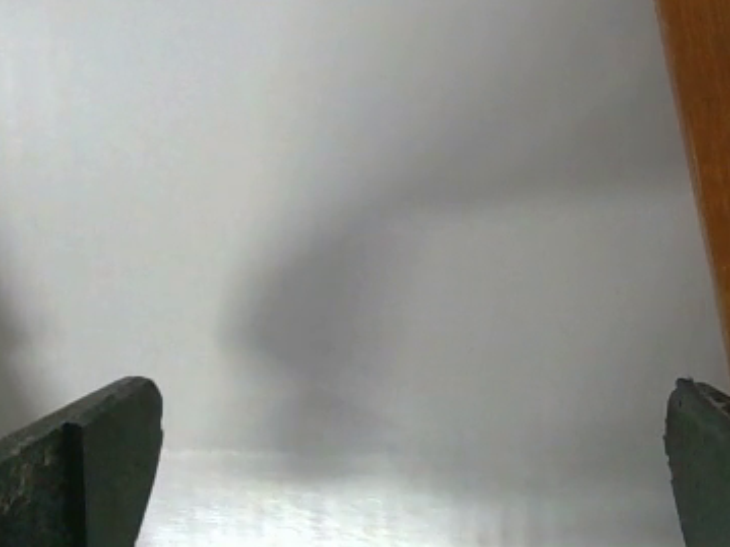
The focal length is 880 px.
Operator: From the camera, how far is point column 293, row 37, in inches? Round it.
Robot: Around 7 inches.
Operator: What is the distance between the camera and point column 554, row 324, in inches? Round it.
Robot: Around 6 inches.
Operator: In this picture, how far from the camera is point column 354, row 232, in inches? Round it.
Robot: Around 6 inches.
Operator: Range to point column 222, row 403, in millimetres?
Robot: Around 172 millimetres.
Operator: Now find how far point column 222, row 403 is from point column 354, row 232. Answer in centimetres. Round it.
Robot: Around 4 centimetres.
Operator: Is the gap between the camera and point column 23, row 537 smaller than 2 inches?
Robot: No.
